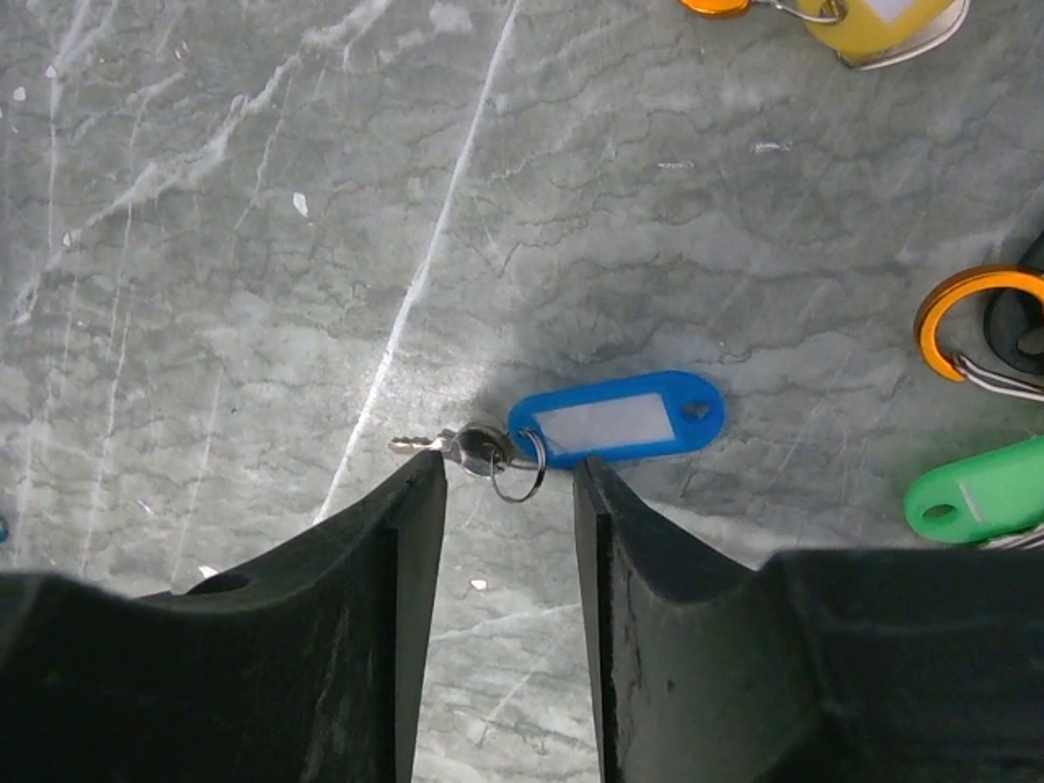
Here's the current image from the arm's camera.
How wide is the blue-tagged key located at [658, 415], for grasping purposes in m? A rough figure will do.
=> 0.02
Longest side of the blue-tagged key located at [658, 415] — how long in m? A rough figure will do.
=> 0.05
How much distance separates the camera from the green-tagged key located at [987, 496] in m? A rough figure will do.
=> 0.12
